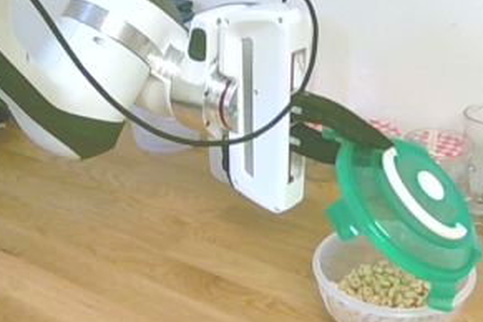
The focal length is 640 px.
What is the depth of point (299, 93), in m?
0.579
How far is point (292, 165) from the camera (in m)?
0.639
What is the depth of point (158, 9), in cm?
59.0
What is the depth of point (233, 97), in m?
0.608
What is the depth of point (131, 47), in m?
0.578
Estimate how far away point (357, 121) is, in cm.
56.1
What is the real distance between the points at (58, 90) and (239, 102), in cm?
16.3
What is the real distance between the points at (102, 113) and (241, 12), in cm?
15.4
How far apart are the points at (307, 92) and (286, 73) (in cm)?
3.0
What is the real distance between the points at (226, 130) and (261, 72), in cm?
8.8
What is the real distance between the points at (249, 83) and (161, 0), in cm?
11.2
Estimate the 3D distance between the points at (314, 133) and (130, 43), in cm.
18.4
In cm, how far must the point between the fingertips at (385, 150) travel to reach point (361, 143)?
2.2
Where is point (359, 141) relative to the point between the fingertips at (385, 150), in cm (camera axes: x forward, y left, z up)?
0.0, 2.3, 0.7
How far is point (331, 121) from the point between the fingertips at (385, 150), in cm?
5.4
